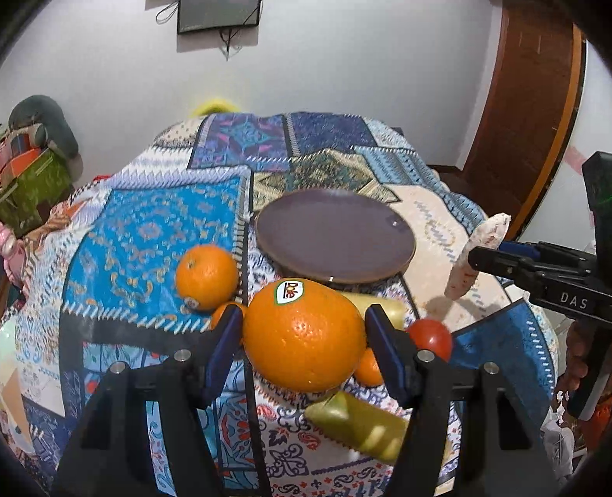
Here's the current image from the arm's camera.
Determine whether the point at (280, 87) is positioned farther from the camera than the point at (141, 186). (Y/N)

Y.

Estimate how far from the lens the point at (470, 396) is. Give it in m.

0.056

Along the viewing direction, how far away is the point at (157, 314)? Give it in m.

0.195

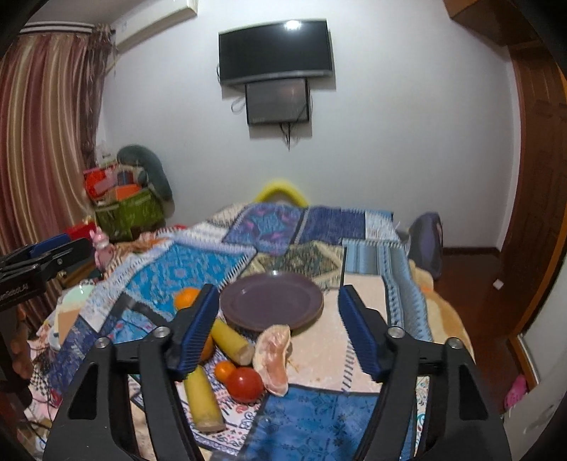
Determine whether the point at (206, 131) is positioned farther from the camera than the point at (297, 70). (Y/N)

Y.

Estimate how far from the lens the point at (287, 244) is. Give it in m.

0.635

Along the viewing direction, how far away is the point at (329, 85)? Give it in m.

1.119

